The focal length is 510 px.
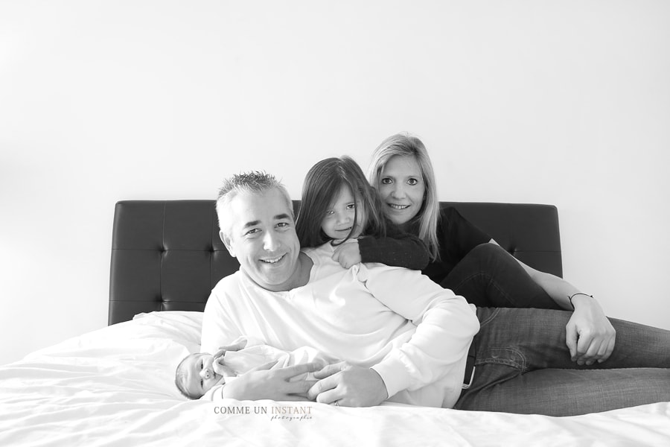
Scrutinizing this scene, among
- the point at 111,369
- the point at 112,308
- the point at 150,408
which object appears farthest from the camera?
the point at 112,308

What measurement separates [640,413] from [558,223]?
1527mm

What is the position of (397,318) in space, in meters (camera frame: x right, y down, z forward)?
(0.18, 0.27, 1.45)

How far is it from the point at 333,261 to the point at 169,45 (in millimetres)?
1666

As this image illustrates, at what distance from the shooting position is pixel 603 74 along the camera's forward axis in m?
2.53

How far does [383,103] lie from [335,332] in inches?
58.3

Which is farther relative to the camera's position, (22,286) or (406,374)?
(22,286)

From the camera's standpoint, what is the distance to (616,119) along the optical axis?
253 centimetres

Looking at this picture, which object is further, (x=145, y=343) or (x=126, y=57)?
(x=126, y=57)

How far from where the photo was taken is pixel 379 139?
2.53 meters

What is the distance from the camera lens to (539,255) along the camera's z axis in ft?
7.63

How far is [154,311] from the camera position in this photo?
2.30 meters

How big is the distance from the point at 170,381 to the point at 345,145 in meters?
1.48

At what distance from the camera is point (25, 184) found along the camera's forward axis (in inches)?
101

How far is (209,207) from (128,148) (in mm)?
578

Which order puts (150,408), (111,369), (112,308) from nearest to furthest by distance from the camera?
1. (150,408)
2. (111,369)
3. (112,308)

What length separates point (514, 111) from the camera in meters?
2.53

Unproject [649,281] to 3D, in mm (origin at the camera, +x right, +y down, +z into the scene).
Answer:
(1566, 287, 2518)

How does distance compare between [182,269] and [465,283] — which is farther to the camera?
[182,269]

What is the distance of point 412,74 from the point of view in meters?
2.54

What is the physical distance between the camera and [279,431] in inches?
35.6

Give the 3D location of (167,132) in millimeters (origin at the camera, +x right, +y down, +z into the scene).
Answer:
(-839, -458, 2539)

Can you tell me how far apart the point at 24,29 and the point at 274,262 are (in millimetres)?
2133
